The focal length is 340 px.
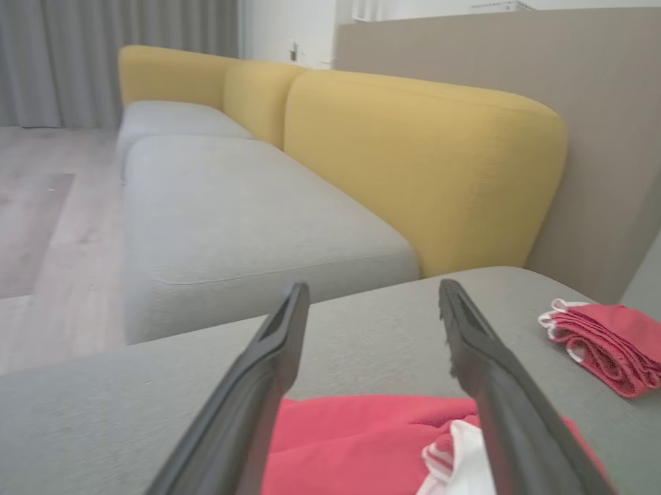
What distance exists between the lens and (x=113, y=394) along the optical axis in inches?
12.04

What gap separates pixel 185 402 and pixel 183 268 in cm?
30.8

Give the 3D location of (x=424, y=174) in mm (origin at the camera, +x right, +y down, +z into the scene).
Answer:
(222, -172, 781)

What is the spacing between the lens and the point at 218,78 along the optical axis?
2504 mm

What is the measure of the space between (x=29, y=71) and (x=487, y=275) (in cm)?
364.2

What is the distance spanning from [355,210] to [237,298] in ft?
1.363

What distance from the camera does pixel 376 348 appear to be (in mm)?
371

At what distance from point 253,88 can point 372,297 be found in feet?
5.646

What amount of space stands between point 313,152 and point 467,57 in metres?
0.615

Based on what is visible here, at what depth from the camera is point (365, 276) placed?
0.680 meters

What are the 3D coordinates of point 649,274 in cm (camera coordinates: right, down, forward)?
(77.2, 6.4, 70.9)

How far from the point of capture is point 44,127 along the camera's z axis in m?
2.937

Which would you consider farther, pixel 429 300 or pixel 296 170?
pixel 296 170

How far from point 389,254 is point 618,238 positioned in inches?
20.93

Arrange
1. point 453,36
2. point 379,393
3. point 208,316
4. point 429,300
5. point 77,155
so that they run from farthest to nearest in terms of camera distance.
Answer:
point 77,155 → point 453,36 → point 208,316 → point 429,300 → point 379,393

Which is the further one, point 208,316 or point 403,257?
point 403,257

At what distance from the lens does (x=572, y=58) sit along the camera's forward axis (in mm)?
732

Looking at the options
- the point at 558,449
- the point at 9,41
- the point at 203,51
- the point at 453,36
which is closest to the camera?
the point at 558,449

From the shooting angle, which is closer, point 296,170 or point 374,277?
point 374,277

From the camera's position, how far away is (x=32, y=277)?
108.1 cm

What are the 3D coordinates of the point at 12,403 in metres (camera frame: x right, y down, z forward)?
(-0.265, 0.131, 0.292)

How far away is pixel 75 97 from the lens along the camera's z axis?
9.752ft

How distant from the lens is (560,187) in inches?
30.74
